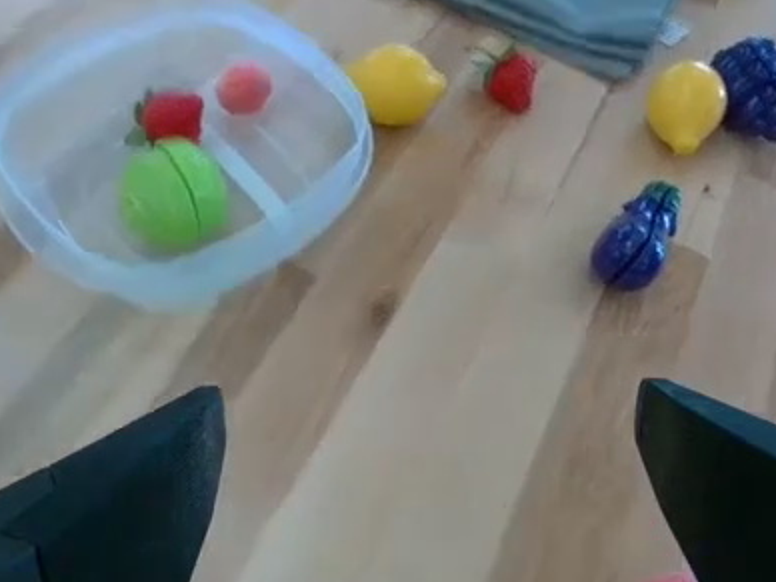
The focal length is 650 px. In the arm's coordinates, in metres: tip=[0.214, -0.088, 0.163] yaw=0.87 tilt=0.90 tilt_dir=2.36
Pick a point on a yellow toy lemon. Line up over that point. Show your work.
Yellow toy lemon: pixel (689, 91)
Going straight down, the gripper lands at: (350, 576)
Gap right in the image ≈ 0.188 m
Gap up in the image ≈ 0.254 m
Image right, in the arm's axes = (cos(yaw), sin(yaw)) = (cos(0.87), sin(0.87)) = (0.645, 0.764)
Image up, in the arm's axes = (-sin(yaw), cos(yaw)) = (-0.764, 0.645)
Move = gap right × image right + gap up × image up = 0.188 × (0.645, 0.764) + 0.254 × (-0.764, 0.645) = (-0.073, 0.307) m
Target = tip + move = (0.214, -0.088) + (-0.073, 0.307) = (0.141, 0.219) m
Distance to move = √((-0.073)² + 0.307²) = 0.316 m
Already lined up (within 0.02 m)? 0.316 ≥ 0.02, so no
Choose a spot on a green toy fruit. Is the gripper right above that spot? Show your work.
Green toy fruit: pixel (173, 201)
Going straight down, the gripper lands at: (350, 576)
Gap right in the image ≈ -0.088 m
Gap up in the image ≈ 0.154 m
Image right, in the arm's axes = (cos(yaw), sin(yaw)) = (cos(0.87), sin(0.87)) = (0.645, 0.764)
Image up, in the arm's axes = (-sin(yaw), cos(yaw)) = (-0.764, 0.645)
Move = gap right × image right + gap up × image up = -0.088 × (0.645, 0.764) + 0.154 × (-0.764, 0.645) = (-0.174, 0.032) m
Target = tip + move = (0.214, -0.088) + (-0.174, 0.032) = (0.040, -0.056) m
Distance to move = √((-0.174)² + 0.032²) = 0.177 m
Lined up (within 0.02 m)? 0.177 ≥ 0.02, so no
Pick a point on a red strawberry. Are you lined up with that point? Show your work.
Red strawberry: pixel (511, 75)
Going straight down, the gripper lands at: (350, 576)
Gap right in the image ≈ 0.089 m
Gap up in the image ≈ 0.274 m
Image right, in the arm's axes = (cos(yaw), sin(yaw)) = (cos(0.87), sin(0.87)) = (0.645, 0.764)
Image up, in the arm's axes = (-sin(yaw), cos(yaw)) = (-0.764, 0.645)
Move = gap right × image right + gap up × image up = 0.089 × (0.645, 0.764) + 0.274 × (-0.764, 0.645) = (-0.152, 0.245) m
Target = tip + move = (0.214, -0.088) + (-0.152, 0.245) = (0.062, 0.157) m
Distance to move = √((-0.152)² + 0.245²) = 0.288 m
Lined up (within 0.02 m)? 0.288 ≥ 0.02, so no
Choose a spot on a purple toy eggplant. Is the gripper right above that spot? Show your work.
Purple toy eggplant: pixel (631, 251)
Going straight down, the gripper lands at: (350, 576)
Gap right in the image ≈ 0.133 m
Gap up in the image ≈ 0.145 m
Image right, in the arm's axes = (cos(yaw), sin(yaw)) = (cos(0.87), sin(0.87)) = (0.645, 0.764)
Image up, in the arm's axes = (-sin(yaw), cos(yaw)) = (-0.764, 0.645)
Move = gap right × image right + gap up × image up = 0.133 × (0.645, 0.764) + 0.145 × (-0.764, 0.645) = (-0.025, 0.195) m
Target = tip + move = (0.214, -0.088) + (-0.025, 0.195) = (0.189, 0.107) m
Distance to move = √((-0.025)² + 0.195²) = 0.197 m
Lined up (within 0.02 m)? 0.197 ≥ 0.02, so no
